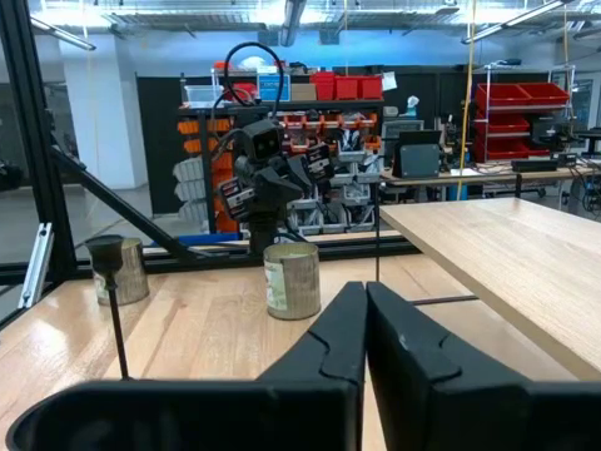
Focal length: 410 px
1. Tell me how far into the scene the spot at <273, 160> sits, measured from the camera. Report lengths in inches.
Depth: 23.7 in.
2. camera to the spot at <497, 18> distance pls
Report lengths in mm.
It's 4713 mm away.
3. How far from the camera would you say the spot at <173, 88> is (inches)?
179.3 in or so.
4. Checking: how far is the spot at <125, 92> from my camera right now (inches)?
The spot at <125, 92> sits about 194.2 in away.
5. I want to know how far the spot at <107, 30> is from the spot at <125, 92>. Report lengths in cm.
roughly 69.8 cm
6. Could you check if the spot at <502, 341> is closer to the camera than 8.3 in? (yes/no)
No.
